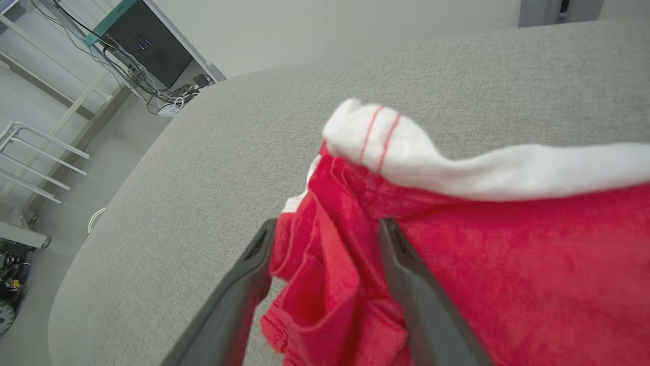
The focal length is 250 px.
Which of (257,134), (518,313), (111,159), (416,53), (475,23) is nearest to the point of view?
(518,313)

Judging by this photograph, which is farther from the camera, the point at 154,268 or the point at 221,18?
the point at 221,18

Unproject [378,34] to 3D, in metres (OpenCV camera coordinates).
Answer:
(0.126, -0.389, 0.565)

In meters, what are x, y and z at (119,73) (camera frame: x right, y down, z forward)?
(-1.321, -0.846, 1.563)

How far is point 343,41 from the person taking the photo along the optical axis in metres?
0.619

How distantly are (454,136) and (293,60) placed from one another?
0.725 metres

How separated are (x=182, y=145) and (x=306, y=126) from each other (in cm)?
21.8

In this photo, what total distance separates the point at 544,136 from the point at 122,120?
2.519 m

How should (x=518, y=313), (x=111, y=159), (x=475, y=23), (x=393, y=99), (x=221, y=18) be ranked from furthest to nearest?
(x=111, y=159) > (x=221, y=18) > (x=475, y=23) > (x=393, y=99) > (x=518, y=313)

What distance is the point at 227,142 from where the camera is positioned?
0.280 metres

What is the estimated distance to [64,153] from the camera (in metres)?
1.845

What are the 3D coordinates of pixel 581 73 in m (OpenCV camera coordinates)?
(0.149, -0.076, 0.136)

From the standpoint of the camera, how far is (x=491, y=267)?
0.105m

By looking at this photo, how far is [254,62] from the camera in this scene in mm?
823

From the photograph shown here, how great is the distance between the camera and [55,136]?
1.809 m

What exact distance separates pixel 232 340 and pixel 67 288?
0.414 meters

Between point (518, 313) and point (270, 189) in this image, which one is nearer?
point (518, 313)

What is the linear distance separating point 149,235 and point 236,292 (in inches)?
9.70

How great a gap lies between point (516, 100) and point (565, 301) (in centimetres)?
11.5

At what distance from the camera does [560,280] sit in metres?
0.094

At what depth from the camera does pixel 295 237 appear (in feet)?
0.339

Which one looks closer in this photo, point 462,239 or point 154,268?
point 462,239

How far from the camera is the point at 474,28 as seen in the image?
0.465 metres
